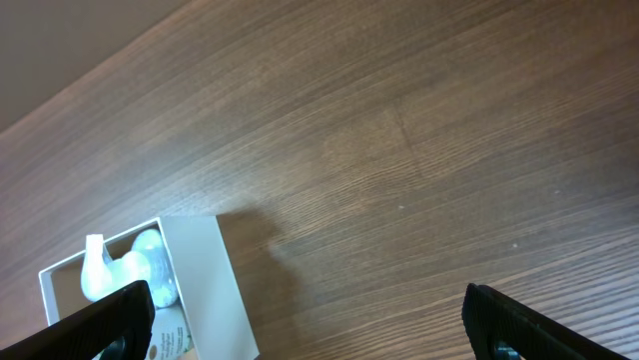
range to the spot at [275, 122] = 418 millimeters
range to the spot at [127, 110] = 490 millimeters
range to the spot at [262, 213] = 411 millimeters
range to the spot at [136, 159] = 476 millimeters
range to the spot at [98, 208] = 488 millimeters
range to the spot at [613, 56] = 322 millimeters
